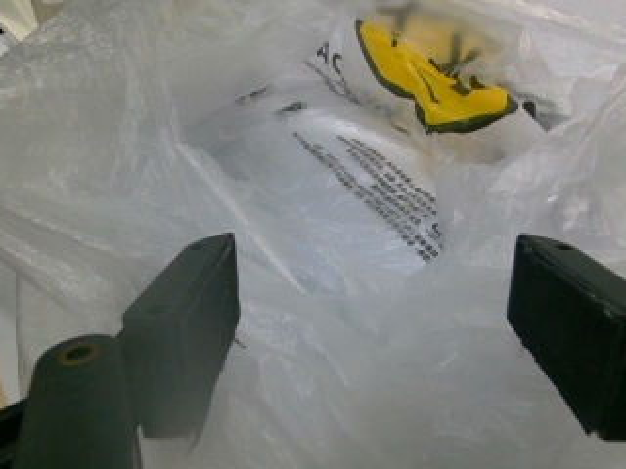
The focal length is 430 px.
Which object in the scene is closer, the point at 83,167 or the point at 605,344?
the point at 605,344

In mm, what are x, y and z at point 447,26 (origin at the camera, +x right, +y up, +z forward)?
(67, 104, 208)

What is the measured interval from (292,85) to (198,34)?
0.217ft

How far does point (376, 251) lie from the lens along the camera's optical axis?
19.0cm

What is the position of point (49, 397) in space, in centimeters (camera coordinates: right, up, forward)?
(-3.2, -2.0, 5.3)

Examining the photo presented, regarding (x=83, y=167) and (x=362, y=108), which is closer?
(x=83, y=167)

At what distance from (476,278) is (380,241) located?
4.8 centimetres

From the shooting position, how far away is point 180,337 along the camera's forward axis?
65 mm

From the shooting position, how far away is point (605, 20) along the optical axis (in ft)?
0.95

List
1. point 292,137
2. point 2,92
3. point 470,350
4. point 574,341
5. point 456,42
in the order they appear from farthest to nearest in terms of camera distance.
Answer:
1. point 292,137
2. point 456,42
3. point 2,92
4. point 470,350
5. point 574,341

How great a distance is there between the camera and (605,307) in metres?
0.07

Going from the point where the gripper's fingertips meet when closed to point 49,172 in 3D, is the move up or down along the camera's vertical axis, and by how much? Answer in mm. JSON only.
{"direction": "up", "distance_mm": 32}

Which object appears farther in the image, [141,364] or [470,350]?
[470,350]

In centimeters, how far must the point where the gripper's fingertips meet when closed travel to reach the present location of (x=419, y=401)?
5.1

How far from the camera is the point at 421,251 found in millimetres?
185

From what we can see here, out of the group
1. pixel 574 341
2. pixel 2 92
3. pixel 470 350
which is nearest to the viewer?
pixel 574 341

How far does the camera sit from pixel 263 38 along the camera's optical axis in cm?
26.2

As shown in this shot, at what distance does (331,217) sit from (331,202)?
1.1 centimetres

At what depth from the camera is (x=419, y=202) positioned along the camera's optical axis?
204 millimetres

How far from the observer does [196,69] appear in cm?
25.6

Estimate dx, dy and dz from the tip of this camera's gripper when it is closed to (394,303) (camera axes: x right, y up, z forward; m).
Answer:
(0.018, -0.021, 0.057)

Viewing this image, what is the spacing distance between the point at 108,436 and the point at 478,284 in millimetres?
140

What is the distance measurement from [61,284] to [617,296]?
0.15 metres

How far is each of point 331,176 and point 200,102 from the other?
0.10 meters

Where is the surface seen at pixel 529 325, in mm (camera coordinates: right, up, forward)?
(47, -20, 90)

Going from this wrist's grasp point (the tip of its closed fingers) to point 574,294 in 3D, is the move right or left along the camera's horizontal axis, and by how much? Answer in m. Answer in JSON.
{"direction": "right", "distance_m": 0.032}

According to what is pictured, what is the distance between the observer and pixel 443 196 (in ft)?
0.65
